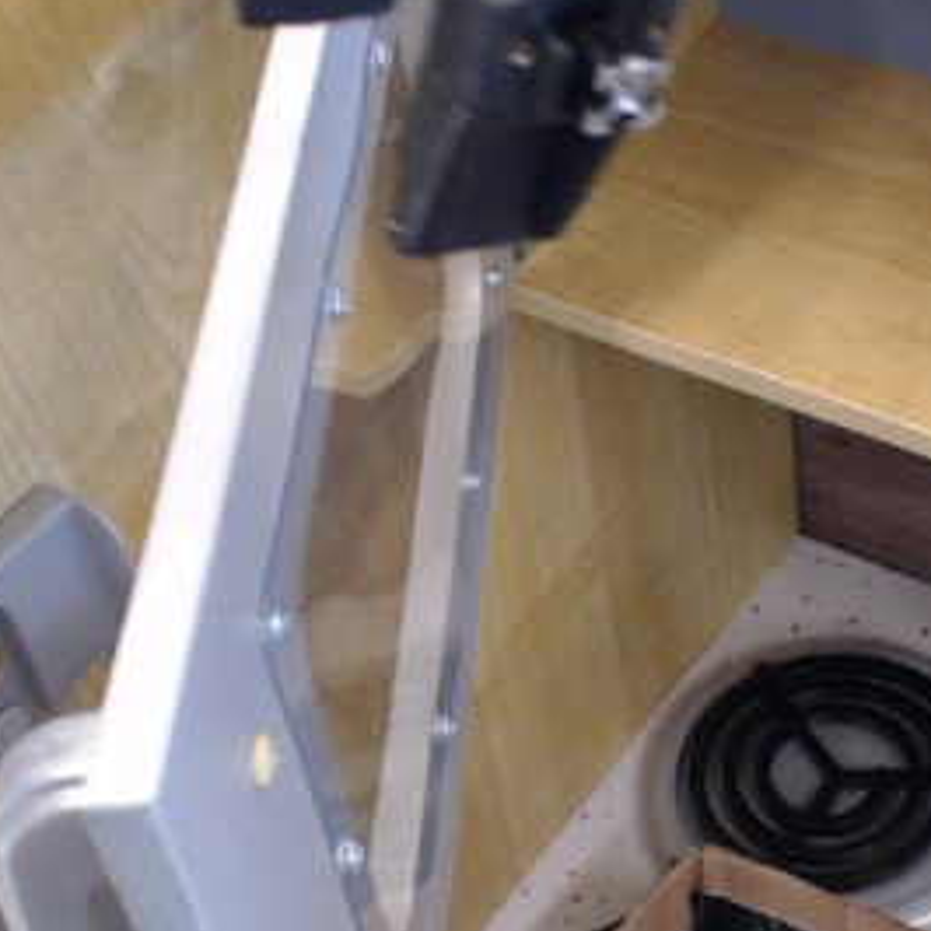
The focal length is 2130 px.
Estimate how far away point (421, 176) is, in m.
0.290
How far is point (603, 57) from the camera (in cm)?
26.3
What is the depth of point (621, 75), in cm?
26.5
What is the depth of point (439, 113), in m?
0.280
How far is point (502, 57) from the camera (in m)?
0.267
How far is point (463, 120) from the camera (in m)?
0.275
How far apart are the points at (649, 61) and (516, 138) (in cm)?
3.3
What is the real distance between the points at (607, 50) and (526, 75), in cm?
1.3
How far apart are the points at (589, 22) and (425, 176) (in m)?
0.036
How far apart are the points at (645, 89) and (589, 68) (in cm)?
0.8
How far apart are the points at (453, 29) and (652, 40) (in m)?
0.026
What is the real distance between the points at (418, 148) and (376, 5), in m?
0.059
